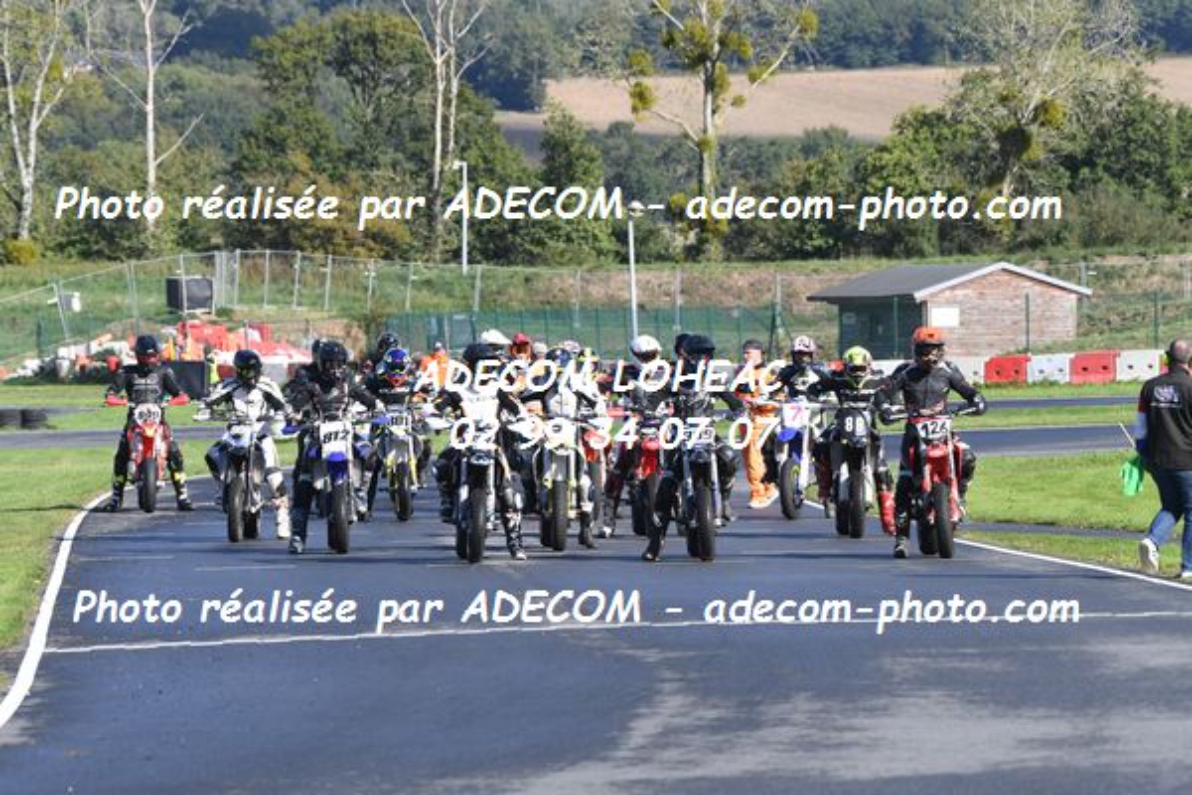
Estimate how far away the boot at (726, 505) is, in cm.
6750.0
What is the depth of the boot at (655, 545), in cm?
6550.0
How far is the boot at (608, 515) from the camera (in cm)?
7460.0
